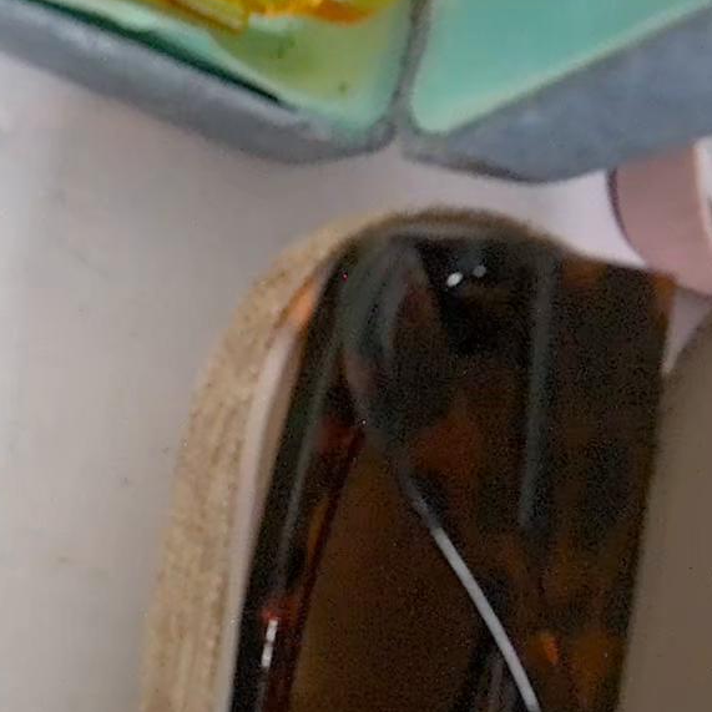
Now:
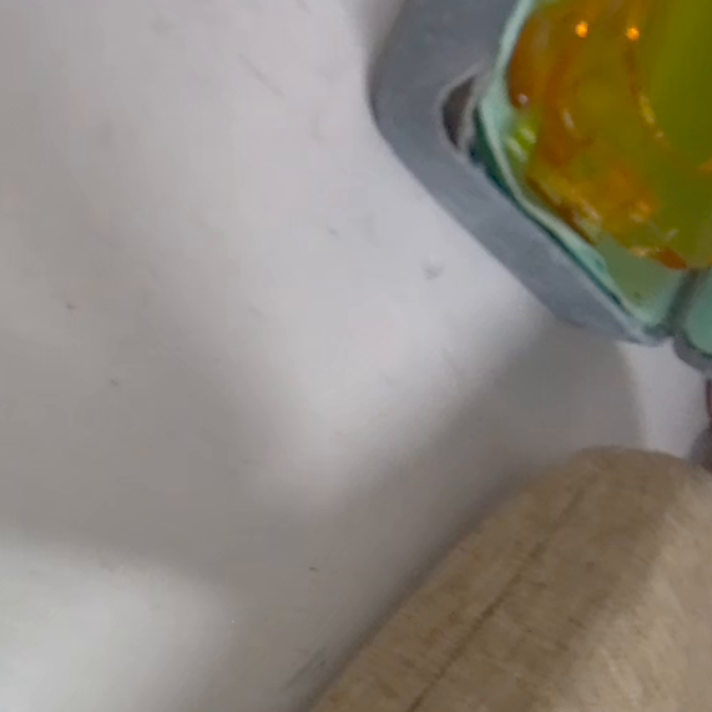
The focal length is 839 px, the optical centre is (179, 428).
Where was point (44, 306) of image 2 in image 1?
out of view
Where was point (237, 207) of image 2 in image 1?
out of view
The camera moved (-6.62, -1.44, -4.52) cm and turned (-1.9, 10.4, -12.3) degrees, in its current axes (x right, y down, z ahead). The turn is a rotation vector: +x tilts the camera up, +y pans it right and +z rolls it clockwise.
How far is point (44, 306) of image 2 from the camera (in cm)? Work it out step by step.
Same point in image 1: out of view, so can't triangulate
Depth ≈ 9.4 cm
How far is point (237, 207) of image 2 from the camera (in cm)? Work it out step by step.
Same point in image 1: out of view, so can't triangulate
Depth ≈ 10.6 cm
